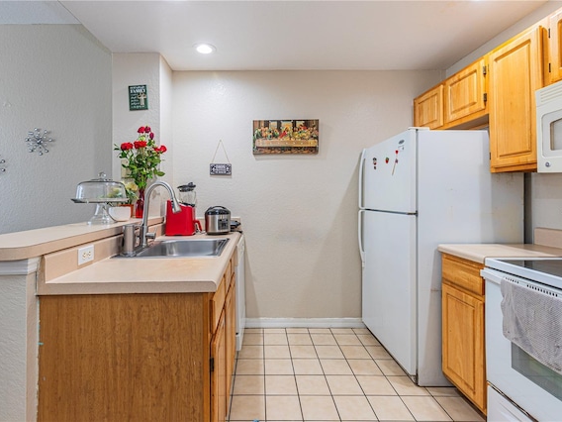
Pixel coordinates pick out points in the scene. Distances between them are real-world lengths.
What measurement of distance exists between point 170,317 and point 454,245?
1771 millimetres

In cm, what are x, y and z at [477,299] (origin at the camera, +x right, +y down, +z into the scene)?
(106, 48, 172)

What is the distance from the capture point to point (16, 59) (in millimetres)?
2833

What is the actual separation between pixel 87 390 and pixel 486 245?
7.34ft

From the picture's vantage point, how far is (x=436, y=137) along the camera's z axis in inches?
81.6

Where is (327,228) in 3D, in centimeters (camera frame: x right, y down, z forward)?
(46, 17, 309)

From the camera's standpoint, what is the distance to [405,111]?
10.1 ft

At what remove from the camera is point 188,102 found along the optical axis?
3053 millimetres

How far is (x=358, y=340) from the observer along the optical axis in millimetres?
2799

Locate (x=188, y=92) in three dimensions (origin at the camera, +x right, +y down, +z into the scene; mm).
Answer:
(-890, -1137, 3051)

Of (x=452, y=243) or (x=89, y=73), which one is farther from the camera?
(x=89, y=73)

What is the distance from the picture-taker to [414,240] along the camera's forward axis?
6.87ft

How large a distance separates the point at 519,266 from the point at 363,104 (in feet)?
6.96

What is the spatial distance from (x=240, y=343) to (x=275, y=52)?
7.90 feet

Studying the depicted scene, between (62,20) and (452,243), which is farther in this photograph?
(62,20)

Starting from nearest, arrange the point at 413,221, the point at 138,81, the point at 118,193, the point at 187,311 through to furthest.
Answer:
the point at 187,311 → the point at 118,193 → the point at 413,221 → the point at 138,81

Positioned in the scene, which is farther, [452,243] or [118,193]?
[452,243]

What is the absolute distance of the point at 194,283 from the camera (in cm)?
113

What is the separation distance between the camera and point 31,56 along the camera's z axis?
2.83m

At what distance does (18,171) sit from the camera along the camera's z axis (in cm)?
284

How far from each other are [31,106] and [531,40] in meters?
3.79

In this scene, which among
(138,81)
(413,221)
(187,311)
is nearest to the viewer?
(187,311)

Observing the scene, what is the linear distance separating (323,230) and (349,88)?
1.39 metres
